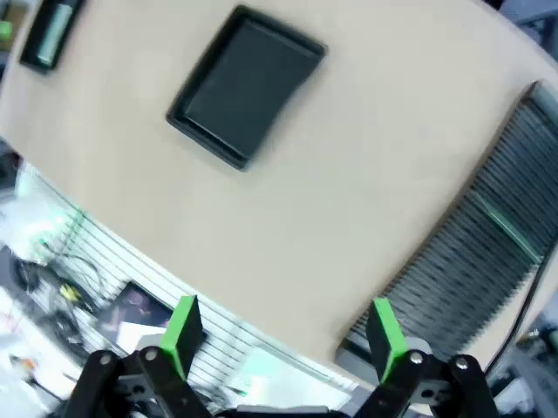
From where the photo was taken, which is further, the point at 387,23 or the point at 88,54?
the point at 88,54

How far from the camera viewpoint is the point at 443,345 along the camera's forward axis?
40.6 centimetres

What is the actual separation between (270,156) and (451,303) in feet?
1.089

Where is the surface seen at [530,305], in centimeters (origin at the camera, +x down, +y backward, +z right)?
(14.5, -38.4, 41.9)

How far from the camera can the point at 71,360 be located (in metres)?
0.764

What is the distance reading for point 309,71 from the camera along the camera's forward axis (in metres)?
0.351

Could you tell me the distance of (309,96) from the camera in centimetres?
38.6

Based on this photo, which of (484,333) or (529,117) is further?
(484,333)

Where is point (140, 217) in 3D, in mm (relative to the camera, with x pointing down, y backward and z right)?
(-1, -474, -224)

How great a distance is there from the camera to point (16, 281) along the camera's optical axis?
0.762 metres

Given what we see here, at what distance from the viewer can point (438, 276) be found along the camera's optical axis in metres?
0.388

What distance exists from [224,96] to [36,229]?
630mm

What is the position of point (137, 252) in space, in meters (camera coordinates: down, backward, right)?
(0.079, -0.653, -0.319)

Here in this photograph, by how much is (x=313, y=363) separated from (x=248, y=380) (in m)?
0.160

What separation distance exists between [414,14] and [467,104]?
143 millimetres

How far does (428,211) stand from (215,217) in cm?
30.1

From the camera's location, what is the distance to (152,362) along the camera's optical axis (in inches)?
3.37

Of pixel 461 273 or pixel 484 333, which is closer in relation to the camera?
pixel 461 273

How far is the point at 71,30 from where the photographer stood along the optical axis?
421mm

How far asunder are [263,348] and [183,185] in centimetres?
39.7

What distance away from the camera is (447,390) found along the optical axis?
8.2 cm
